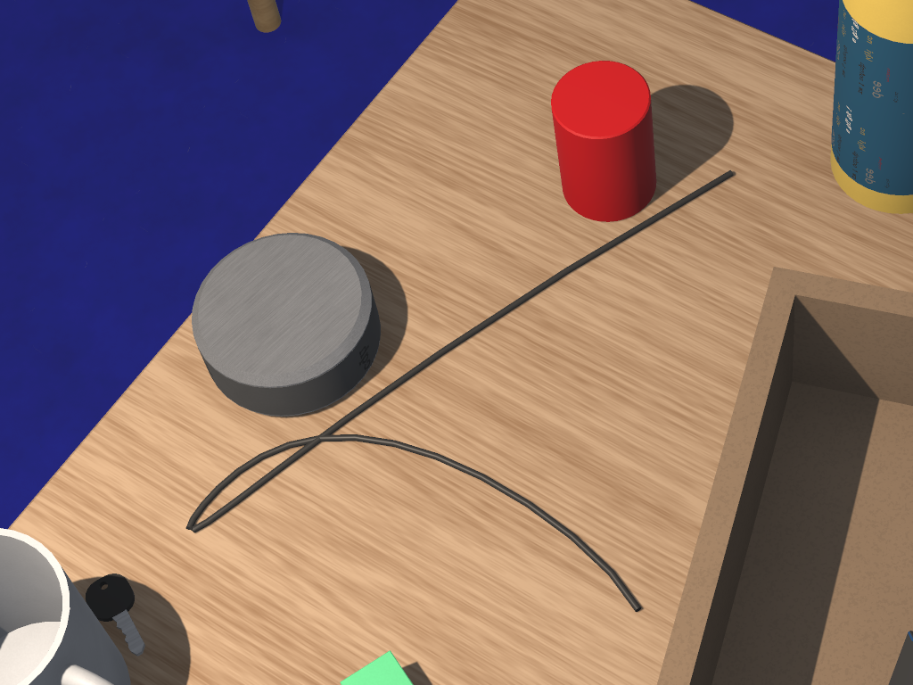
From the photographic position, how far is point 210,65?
2063mm

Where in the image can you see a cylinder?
[604,140]

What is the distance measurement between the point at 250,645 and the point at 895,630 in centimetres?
27.6

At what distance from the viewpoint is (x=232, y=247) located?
76.17 inches

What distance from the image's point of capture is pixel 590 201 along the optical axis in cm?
94.1

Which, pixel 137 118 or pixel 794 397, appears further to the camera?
pixel 137 118

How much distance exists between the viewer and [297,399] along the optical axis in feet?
2.958

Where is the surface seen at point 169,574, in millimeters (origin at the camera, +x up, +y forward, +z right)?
(-104, 883, -129)

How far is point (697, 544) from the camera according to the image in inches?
30.53

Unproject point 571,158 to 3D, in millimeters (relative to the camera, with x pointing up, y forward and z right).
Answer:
(86, 919, 54)

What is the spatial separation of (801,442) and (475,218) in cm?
20.0

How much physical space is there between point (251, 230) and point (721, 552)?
1.225 m

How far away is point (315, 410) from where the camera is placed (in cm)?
91.3

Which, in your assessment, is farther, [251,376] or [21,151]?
[21,151]

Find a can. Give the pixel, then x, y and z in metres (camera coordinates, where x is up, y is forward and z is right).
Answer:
(286, 324), at (0.008, 0.904, -0.078)

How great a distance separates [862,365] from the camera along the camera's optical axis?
861 millimetres

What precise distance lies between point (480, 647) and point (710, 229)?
0.238m

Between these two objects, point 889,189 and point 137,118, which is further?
point 137,118

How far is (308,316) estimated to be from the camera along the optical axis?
0.904 metres
